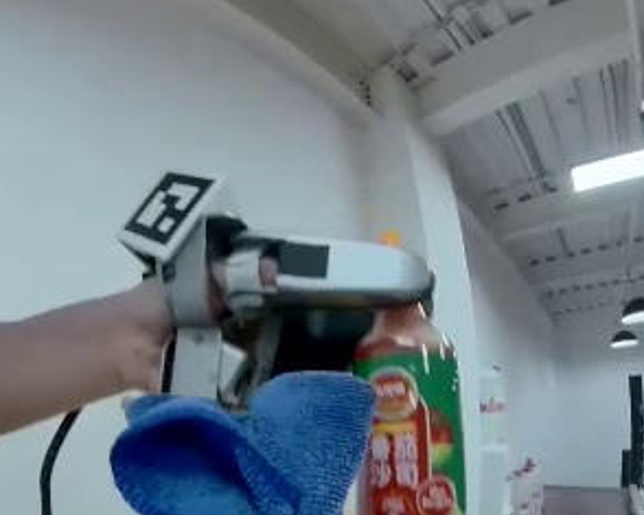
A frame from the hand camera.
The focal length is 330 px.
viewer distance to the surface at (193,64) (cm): 115.4
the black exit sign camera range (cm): black exit sign not found
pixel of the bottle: (410,426)
